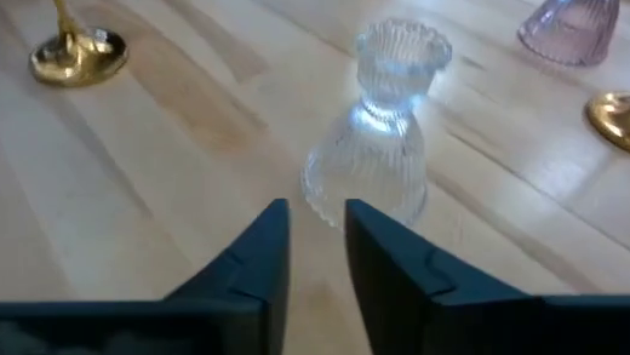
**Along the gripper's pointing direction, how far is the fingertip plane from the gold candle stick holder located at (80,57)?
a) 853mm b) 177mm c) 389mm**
b

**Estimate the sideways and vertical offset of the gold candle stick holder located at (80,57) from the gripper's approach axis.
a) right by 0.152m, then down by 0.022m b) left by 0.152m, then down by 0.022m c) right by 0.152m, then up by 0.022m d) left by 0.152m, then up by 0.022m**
d

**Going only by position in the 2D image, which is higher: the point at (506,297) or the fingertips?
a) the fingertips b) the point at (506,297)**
a

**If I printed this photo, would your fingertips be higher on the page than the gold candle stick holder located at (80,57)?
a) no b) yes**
a

